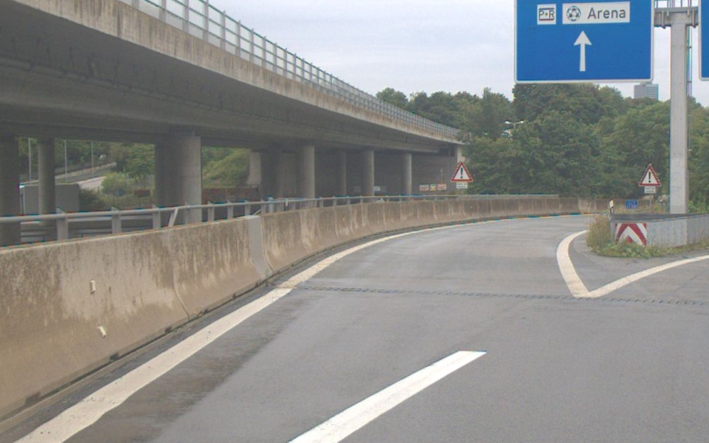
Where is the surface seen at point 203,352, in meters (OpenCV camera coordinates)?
(-1.48, 1.23, 11.47)

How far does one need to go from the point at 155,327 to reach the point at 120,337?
1.16 m

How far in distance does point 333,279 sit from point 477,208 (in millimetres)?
37451

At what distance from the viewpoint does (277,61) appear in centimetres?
4245

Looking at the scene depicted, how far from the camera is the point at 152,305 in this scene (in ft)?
38.8

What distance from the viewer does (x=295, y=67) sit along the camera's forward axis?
154ft

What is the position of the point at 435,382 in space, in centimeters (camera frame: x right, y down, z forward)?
(68, 128, 952)

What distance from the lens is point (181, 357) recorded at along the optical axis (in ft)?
36.0

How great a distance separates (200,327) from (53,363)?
451 centimetres

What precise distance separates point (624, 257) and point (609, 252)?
63cm

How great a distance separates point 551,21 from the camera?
1503 inches

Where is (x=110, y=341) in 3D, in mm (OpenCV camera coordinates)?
(-2063, 971, 9950)

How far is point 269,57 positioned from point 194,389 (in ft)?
105

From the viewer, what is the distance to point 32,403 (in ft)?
26.5

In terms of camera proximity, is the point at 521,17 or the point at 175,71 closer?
the point at 175,71

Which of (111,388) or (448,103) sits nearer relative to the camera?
(111,388)

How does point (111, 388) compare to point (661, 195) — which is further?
point (661, 195)

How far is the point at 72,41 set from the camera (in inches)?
935

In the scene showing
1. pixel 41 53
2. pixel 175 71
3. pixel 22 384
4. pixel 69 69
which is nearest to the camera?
pixel 22 384

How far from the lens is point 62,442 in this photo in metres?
7.28

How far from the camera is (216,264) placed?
1540 centimetres

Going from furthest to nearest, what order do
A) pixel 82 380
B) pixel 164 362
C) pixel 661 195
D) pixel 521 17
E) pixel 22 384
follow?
1. pixel 661 195
2. pixel 521 17
3. pixel 164 362
4. pixel 82 380
5. pixel 22 384

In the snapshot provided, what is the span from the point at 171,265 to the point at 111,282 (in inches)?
91.3
